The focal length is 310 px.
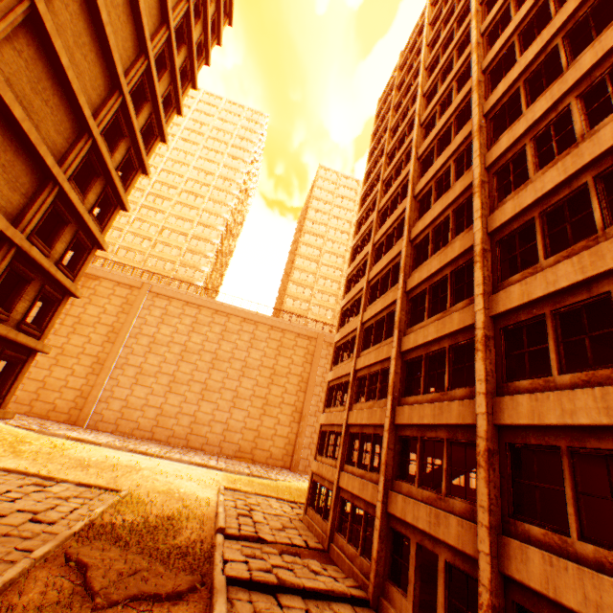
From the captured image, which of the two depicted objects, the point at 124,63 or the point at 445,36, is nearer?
the point at 124,63

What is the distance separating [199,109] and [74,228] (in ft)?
214

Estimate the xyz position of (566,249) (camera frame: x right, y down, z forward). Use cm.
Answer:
(625, -137, 736)

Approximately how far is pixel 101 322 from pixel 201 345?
41.0ft

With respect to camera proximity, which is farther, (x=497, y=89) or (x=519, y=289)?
(x=497, y=89)

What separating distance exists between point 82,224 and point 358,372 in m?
16.4

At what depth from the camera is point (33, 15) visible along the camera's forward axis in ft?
31.9

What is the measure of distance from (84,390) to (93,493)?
77.0ft

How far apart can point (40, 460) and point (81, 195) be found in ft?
57.4

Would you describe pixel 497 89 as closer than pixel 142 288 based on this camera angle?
Yes

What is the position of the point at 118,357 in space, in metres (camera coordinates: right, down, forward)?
(-23.07, 6.28, 37.56)

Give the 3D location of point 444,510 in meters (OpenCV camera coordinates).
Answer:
(3.90, 5.73, 8.63)

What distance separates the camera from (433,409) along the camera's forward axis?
33.4 ft

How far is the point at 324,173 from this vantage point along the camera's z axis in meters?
69.2

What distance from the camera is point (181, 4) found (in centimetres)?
1805

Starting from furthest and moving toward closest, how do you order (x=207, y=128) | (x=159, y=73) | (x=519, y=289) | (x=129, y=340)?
(x=207, y=128) → (x=129, y=340) → (x=159, y=73) → (x=519, y=289)

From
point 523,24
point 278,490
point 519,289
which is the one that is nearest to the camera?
point 519,289

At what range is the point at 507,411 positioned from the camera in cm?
749

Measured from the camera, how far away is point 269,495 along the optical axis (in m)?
23.6

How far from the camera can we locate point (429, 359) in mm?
13766

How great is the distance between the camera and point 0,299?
14969 millimetres

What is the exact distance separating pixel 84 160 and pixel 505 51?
18.7 metres

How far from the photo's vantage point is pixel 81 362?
36.4 m
